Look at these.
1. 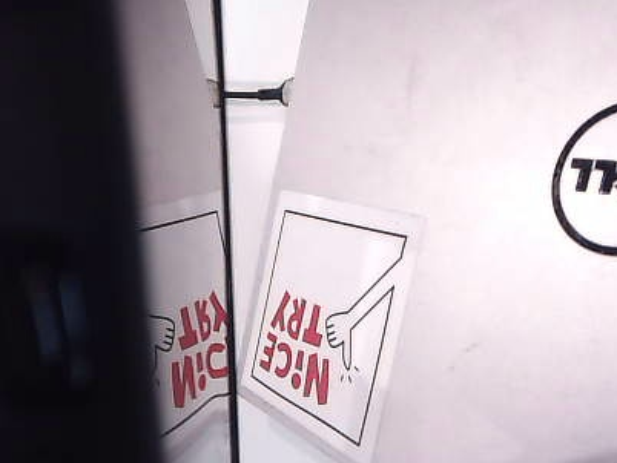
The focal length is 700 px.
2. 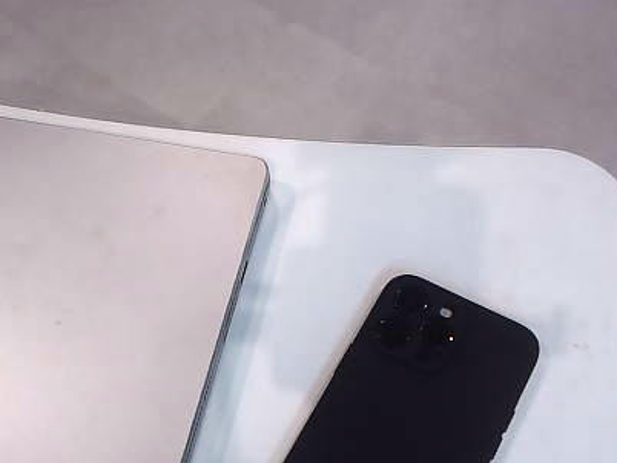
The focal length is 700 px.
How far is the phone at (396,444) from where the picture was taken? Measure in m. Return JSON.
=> {"estimate_m": 0.321}
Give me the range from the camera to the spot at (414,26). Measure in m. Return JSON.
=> {"estimate_m": 1.375}
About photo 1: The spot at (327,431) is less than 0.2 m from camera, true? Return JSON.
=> {"estimate": false}
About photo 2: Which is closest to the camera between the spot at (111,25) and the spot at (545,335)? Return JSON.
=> {"estimate": "spot at (545,335)"}
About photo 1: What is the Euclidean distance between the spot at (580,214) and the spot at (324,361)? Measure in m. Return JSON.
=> {"estimate_m": 0.115}
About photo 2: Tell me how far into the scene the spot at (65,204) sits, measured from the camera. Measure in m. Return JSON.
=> {"estimate_m": 0.382}
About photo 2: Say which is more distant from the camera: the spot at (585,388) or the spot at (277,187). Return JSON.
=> {"estimate": "spot at (277,187)"}
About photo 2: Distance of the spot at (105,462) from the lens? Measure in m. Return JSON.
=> {"estimate_m": 0.313}
